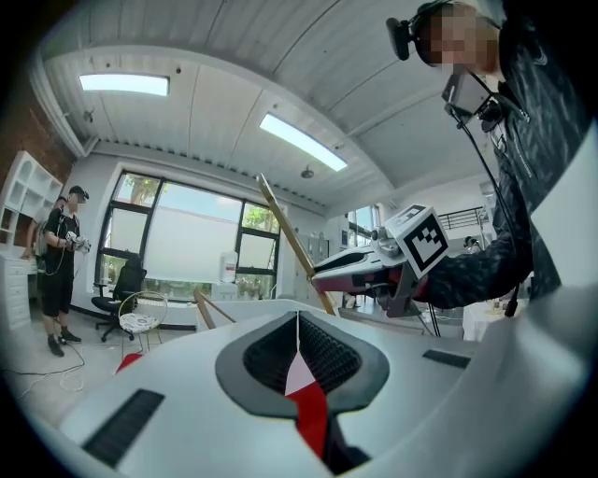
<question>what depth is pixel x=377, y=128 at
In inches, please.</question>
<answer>56.0 in</answer>
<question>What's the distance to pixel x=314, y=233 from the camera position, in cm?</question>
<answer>318.0 cm</answer>
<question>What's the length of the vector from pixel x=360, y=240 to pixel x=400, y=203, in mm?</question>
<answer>3935 mm</answer>
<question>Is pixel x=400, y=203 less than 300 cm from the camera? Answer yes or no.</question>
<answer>no</answer>
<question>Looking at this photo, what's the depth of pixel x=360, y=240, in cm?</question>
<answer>523.9 cm</answer>
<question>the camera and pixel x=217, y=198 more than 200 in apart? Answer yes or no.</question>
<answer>no</answer>
